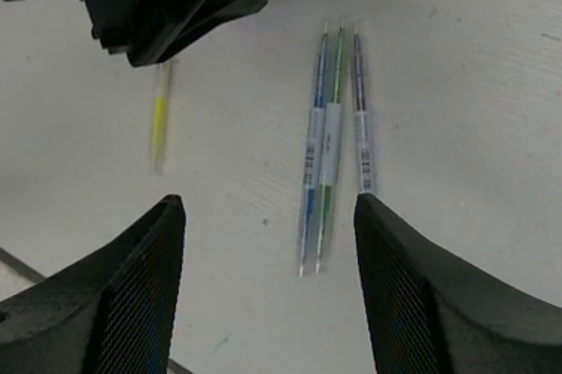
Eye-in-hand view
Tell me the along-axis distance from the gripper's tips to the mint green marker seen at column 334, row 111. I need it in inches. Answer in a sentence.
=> That'd be 5.6 inches.
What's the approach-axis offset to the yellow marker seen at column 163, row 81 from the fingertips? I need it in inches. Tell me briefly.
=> Around 7.6 inches to go.
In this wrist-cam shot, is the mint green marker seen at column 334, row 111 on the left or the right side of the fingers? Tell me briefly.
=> right
